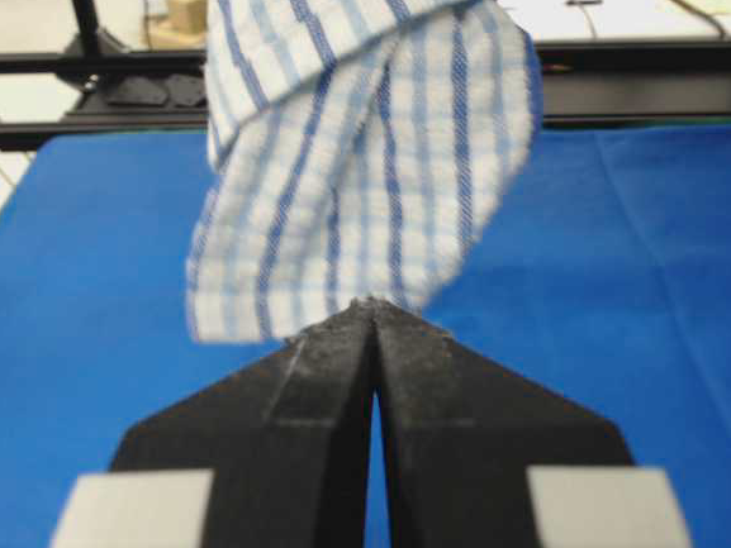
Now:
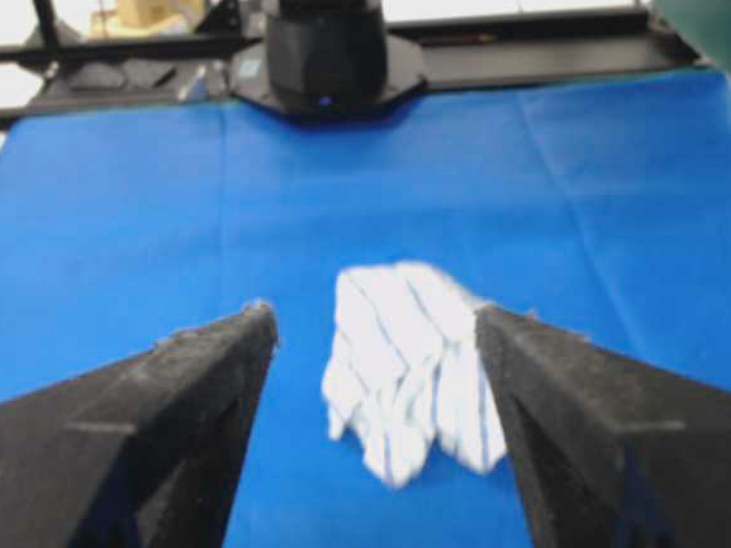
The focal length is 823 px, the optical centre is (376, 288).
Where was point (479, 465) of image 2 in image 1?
out of view
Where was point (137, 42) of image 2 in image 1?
[183, 54]
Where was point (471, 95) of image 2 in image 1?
[544, 134]
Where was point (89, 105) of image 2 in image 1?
[126, 125]
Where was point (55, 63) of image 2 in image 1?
[94, 75]
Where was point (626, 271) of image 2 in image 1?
[726, 362]
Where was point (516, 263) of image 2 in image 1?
[596, 344]
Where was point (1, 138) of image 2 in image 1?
[31, 156]
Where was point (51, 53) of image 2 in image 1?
[90, 64]
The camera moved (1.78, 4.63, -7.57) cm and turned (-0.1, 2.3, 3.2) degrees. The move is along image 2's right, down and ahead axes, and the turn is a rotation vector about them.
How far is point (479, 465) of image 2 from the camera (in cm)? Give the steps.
Same point in image 1: out of view, so can't triangulate
Estimated depth ≈ 44.6 cm
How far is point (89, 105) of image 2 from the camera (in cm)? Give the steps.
Same point in image 1: (126, 125)
Lens distortion: small
With the camera's turn undone = (126, 125) rotated by (0.1, -2.3, -3.2) degrees = (80, 137)
Shift in y = 137 − 105 = 32 px
Pixels from centre = 137 − 288 = -151 px
Depth = (focal length × move down − pixels from centre × move ahead) ÷ shift = (823 × 4.63 − (-151) × (-7.57)) ÷ 32 = (3810.49 − 1143.07) ÷ 32 = 2667.42 ÷ 32 = 83.4 cm
